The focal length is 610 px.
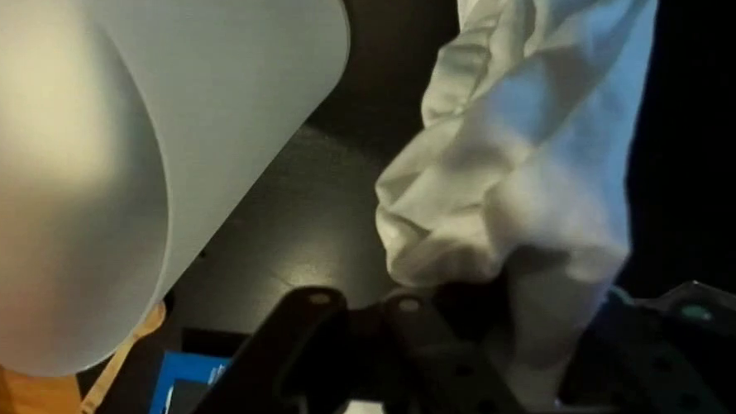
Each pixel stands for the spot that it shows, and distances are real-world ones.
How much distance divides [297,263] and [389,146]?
17.5 centimetres

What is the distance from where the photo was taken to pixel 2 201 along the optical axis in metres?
0.414

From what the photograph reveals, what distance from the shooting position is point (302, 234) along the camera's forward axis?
2.120ft

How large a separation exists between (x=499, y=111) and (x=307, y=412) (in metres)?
0.076

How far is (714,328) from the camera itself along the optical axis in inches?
4.45

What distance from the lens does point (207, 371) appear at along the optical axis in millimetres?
710

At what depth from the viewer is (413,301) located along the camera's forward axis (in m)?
0.126

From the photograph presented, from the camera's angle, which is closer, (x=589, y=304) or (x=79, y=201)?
(x=589, y=304)

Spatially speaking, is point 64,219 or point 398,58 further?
point 398,58

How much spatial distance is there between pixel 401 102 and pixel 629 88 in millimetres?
436

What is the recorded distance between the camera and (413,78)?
1.812 feet

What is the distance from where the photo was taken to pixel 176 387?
722mm

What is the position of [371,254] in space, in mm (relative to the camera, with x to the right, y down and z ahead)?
(5, 50, 628)

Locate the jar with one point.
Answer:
(232, 41)

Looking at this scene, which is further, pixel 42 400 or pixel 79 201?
pixel 42 400

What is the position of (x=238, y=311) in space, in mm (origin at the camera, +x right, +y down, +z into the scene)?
(-150, 123, 720)

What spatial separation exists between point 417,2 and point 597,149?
43.0cm

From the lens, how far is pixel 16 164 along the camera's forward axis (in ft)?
1.390
